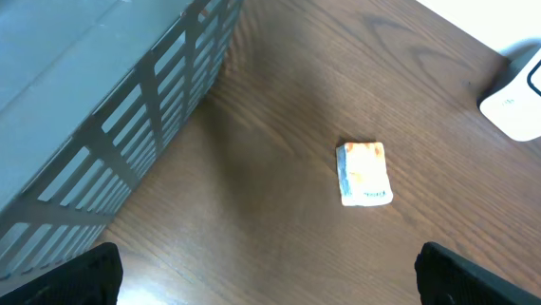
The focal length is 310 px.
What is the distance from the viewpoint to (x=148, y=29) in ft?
0.429

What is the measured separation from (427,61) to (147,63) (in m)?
0.463

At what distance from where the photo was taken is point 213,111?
0.373 metres

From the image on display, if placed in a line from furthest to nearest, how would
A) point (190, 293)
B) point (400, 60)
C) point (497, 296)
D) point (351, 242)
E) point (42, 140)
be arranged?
point (400, 60)
point (351, 242)
point (190, 293)
point (42, 140)
point (497, 296)

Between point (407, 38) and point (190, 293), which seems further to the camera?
point (407, 38)

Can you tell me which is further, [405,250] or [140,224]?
[405,250]

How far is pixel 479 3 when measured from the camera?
18.59 inches

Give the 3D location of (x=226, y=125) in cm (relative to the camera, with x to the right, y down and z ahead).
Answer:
(-5.4, -3.2, 37.2)

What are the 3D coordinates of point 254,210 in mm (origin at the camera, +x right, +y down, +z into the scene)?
(-18, 66, 352)

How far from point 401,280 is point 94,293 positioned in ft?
1.224

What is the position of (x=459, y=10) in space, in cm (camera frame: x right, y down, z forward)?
(30.5, -22.8, 49.5)

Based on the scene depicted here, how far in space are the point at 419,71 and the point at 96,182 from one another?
1.502ft

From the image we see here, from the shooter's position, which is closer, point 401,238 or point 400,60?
point 401,238

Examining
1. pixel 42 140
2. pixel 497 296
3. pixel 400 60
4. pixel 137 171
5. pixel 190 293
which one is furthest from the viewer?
pixel 400 60

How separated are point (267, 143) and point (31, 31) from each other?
0.288m

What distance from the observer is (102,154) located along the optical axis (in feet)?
0.512

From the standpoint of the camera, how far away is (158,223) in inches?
12.78

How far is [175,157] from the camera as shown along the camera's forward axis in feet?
1.139

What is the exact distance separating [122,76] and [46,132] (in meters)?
0.035

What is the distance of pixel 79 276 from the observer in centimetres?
7.6

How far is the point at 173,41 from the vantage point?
150 millimetres

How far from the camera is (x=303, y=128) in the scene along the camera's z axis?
39.5 centimetres

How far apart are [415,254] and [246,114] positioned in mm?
273
